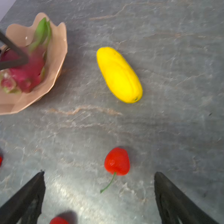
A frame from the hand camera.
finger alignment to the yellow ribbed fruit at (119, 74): Right: 40 millimetres / up: 38 millimetres.
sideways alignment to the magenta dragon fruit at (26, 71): Left: 149 millimetres.
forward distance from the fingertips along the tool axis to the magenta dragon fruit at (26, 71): 211 millimetres.
